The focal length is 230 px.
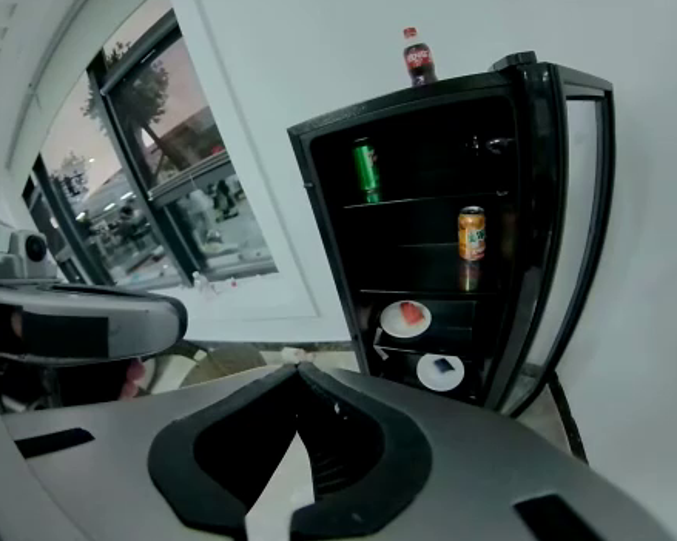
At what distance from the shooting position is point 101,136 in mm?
941

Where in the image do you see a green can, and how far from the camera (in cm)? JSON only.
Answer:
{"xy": [366, 168], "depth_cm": 47.3}

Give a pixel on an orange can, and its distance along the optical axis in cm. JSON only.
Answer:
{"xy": [472, 233], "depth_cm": 48.4}

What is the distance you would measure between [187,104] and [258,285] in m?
1.041

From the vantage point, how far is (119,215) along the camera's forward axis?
52.93 inches

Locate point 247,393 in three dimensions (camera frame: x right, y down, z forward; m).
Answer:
(-0.032, 0.046, 0.077)

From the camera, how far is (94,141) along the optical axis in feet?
3.158

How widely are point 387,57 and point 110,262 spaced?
283.2 cm

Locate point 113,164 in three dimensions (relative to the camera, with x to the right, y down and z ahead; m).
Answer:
(-1.538, -0.732, 1.072)

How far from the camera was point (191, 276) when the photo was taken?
1.440 m

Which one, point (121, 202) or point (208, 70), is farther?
point (121, 202)

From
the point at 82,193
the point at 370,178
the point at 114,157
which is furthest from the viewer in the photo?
the point at 82,193

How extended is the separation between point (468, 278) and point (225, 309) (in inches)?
45.23

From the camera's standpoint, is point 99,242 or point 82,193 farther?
point 99,242

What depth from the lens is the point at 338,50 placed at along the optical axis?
47.8 cm

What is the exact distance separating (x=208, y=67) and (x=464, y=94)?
78.3cm

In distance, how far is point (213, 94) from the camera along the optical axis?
1.923 feet

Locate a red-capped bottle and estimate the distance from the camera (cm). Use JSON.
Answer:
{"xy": [414, 57], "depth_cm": 38.2}

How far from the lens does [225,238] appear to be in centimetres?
132.2

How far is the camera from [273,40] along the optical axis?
0.475 meters
